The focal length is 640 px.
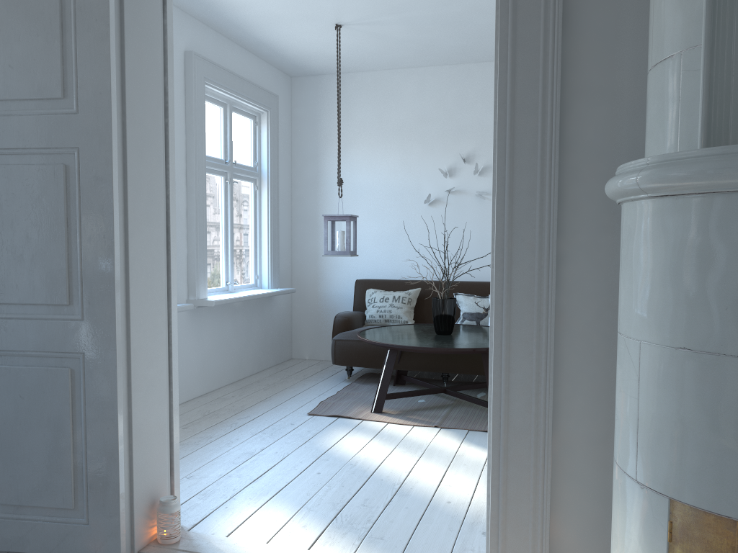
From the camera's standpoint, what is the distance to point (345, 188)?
6.23 m

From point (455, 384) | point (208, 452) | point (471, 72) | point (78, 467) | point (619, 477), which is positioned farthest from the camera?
point (471, 72)

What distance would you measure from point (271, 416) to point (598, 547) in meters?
2.77

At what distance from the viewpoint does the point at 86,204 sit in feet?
7.28

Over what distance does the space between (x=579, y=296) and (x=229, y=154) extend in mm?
4004

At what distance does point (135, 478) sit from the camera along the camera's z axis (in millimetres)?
2360

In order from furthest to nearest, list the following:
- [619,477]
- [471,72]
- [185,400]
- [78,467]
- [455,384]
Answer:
[471,72], [455,384], [185,400], [78,467], [619,477]

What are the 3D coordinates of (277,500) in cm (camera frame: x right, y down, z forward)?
(-42, 96, 289)

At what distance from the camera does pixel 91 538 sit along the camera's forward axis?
2.30 m

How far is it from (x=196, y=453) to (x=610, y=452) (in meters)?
2.40

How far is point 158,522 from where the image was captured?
243 cm

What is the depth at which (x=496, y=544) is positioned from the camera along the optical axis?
6.32ft

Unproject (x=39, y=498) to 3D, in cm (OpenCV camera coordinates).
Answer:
(-119, 76, 232)

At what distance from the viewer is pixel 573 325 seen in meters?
1.87

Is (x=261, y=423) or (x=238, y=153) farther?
(x=238, y=153)

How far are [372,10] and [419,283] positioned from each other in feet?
7.78

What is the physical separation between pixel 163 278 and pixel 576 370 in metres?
1.57

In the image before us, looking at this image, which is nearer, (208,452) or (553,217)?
(553,217)

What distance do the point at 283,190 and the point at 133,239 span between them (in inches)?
157

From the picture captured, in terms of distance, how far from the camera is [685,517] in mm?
1310

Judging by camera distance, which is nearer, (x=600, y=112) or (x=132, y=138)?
(x=600, y=112)

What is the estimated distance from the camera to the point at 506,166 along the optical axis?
6.05 ft

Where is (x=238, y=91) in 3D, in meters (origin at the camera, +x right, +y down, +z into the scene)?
(-1.06, -1.60, 5.19)
